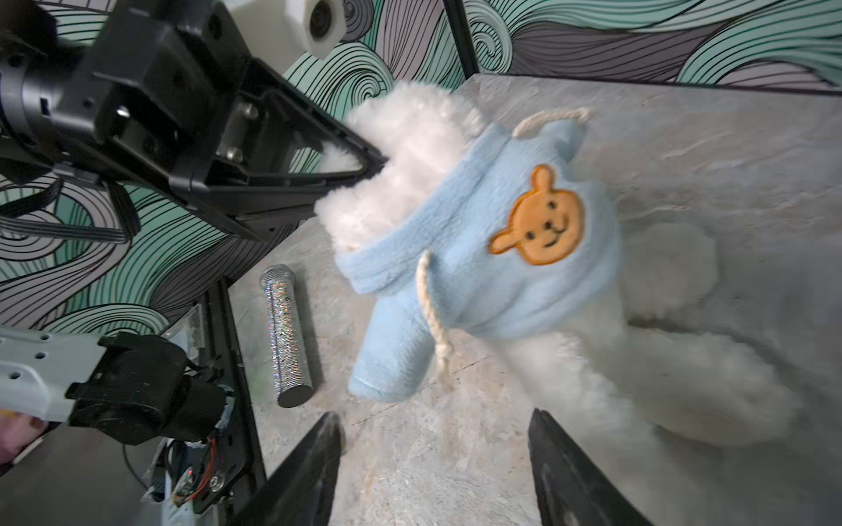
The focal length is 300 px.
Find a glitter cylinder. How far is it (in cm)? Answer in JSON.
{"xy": [294, 382], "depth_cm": 34.1}
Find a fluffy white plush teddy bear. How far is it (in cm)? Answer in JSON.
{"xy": [717, 402], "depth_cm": 17.5}
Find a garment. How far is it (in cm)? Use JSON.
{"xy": [510, 280], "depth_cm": 12.7}
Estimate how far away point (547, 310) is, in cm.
13.3
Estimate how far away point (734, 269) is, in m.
0.262
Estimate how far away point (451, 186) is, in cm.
12.0
